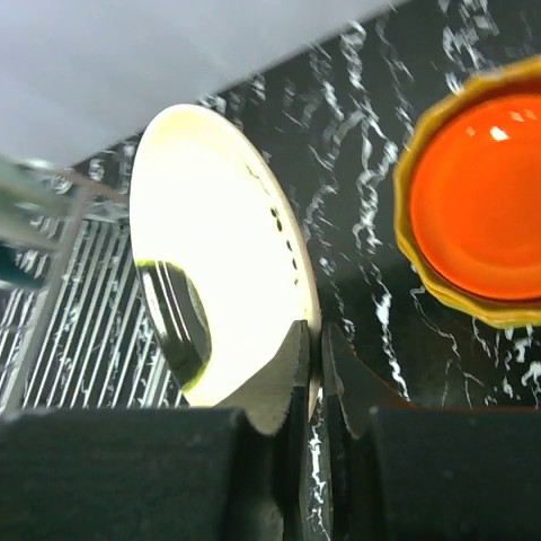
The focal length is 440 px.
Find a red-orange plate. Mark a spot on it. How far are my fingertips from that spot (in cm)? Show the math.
Where the fingertips would meet: at (315, 332), depth: about 14.9 cm
Red-orange plate: at (523, 194), depth: about 33.3 cm
Ahead = object depth - fingertip depth = 33.3 - 14.9 = 18.4 cm
Right of the fingertips: about 15.5 cm
Down from the fingertips: about -8.1 cm
Total distance = sqrt(ahead^2 + right^2 + down^2) = sqrt(18.4^2 + 15.5^2 + (-8.1)^2) = 25.4 cm
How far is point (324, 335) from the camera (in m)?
0.130
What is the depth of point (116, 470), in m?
0.031
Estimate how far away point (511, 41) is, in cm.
41.7
